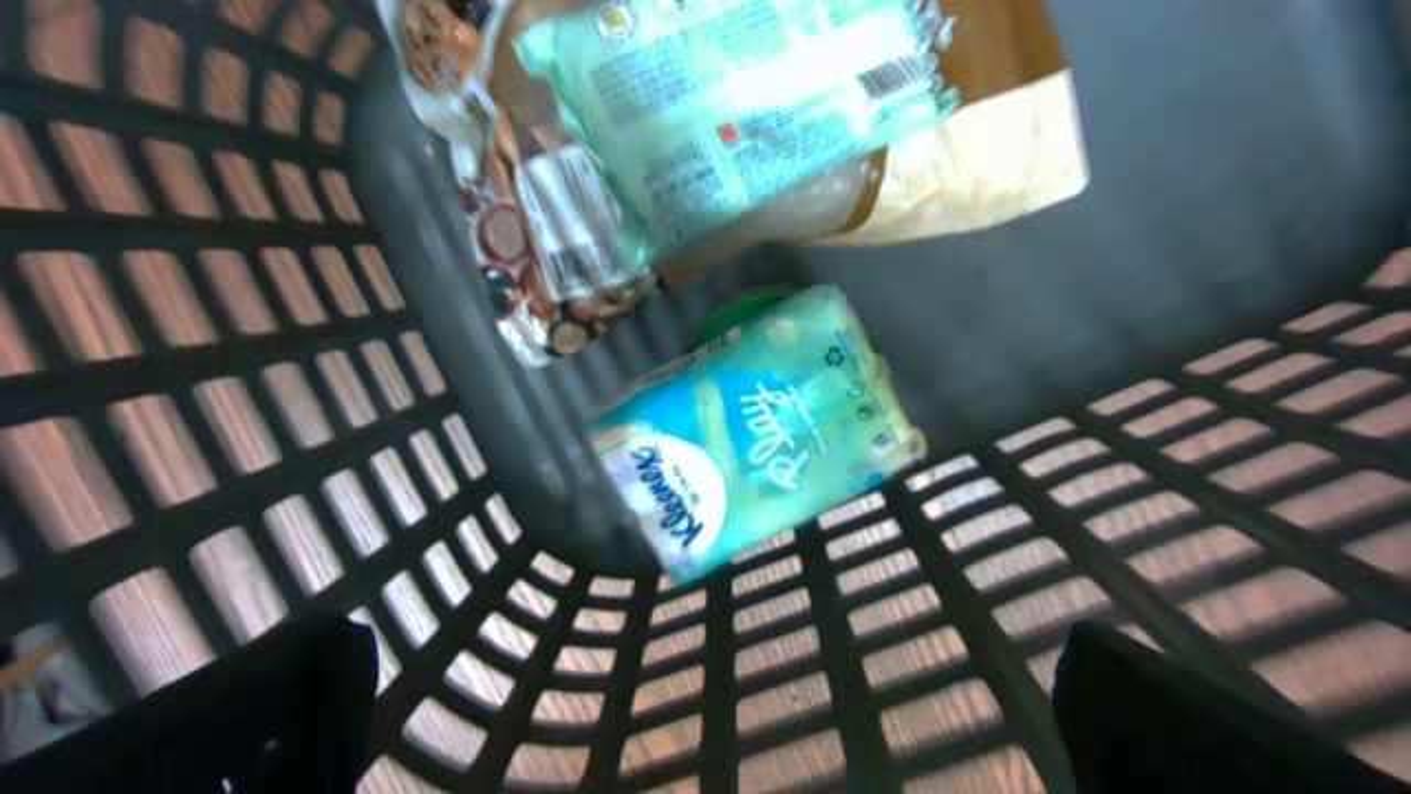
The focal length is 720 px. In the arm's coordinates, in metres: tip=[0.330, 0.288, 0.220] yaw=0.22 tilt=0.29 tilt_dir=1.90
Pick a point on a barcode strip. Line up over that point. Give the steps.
Barcode strip: at (905, 73)
Where the gripper would land: (715, 476)
Gap right in the picture ~ 0.059 m
Gap up in the picture ~ 0.115 m
Picture right, in the arm's axes = (cos(yaw), sin(yaw)) = (cos(0.22), sin(0.22)) = (0.976, 0.218)
Picture up, in the arm's axes = (-sin(yaw), cos(yaw)) = (-0.218, 0.976)
Move = gap right * picture right + gap up * picture up = 0.059 * (0.976, 0.218) + 0.115 * (-0.218, 0.976) = (0.033, 0.125) m
Goal = tip + move = (0.330, 0.288) + (0.033, 0.125) = (0.363, 0.413) m
Distance to move = sqrt(0.033**2 + 0.125**2) = 0.129 m
Lined up already (within 0.02 m)? 0.129 >= 0.02, so no
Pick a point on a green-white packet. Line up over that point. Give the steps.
Green-white packet: at (722, 95)
Where the gripper would land: (715, 476)
Gap right in the picture ~ 0.000 m
Gap up in the picture ~ 0.105 m
Picture right, in the arm's axes = (cos(yaw), sin(yaw)) = (cos(0.22), sin(0.22)) = (0.976, 0.218)
Picture up, in the arm's axes = (-sin(yaw), cos(yaw)) = (-0.218, 0.976)
Move = gap right * picture right + gap up * picture up = 0.000 * (0.976, 0.218) + 0.105 * (-0.218, 0.976) = (-0.023, 0.102) m
Goal = tip + move = (0.330, 0.288) + (-0.023, 0.102) = (0.307, 0.390) m
Distance to move = sqrt((-0.023)**2 + 0.102**2) = 0.105 m
Lined up already (within 0.02 m)? 0.105 >= 0.02, so no
